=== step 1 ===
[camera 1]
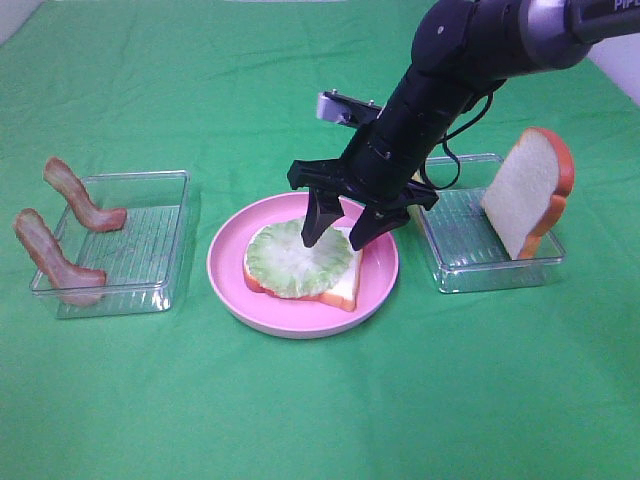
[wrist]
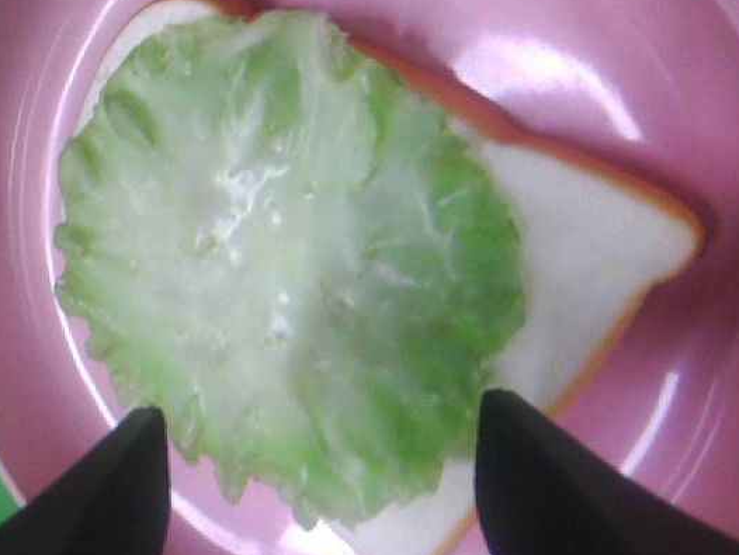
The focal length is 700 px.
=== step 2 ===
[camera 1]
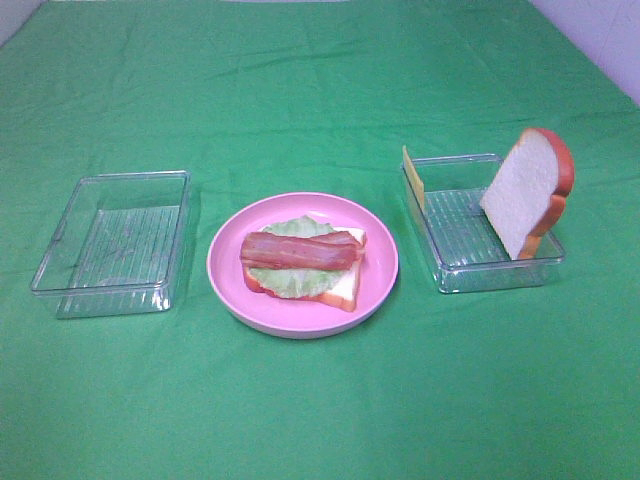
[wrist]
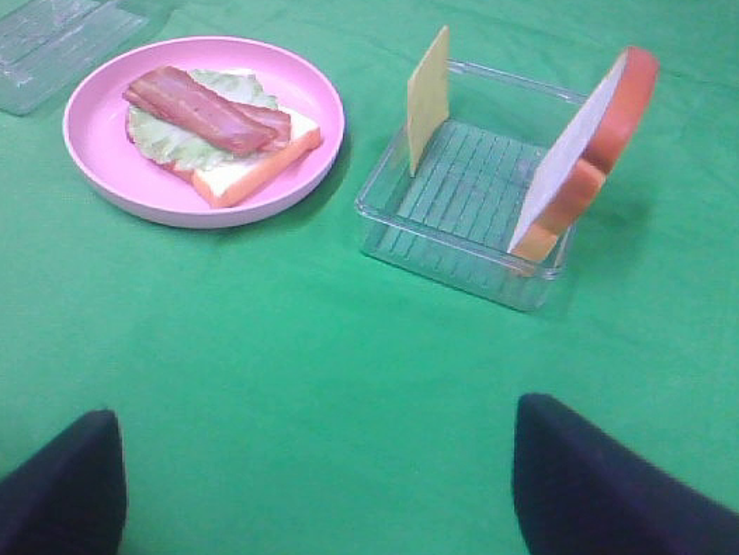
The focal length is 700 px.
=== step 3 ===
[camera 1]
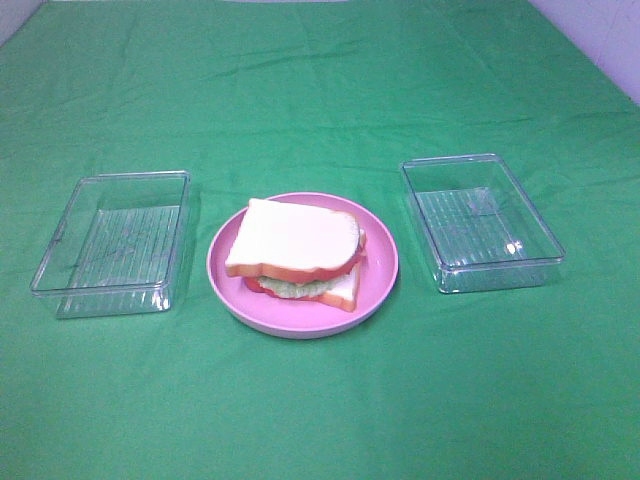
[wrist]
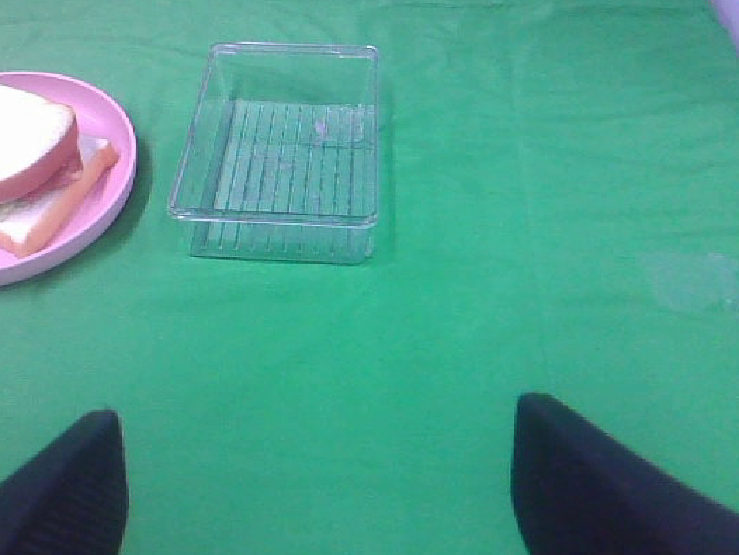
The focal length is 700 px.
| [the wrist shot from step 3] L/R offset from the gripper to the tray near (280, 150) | 14 mm to the left |
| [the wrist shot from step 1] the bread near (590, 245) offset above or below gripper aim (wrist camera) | 29 mm up |
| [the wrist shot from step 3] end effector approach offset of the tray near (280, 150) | 434 mm |
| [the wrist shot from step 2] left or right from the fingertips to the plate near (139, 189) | left |
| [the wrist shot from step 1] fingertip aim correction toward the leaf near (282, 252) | 5 mm to the left; 21 mm up |
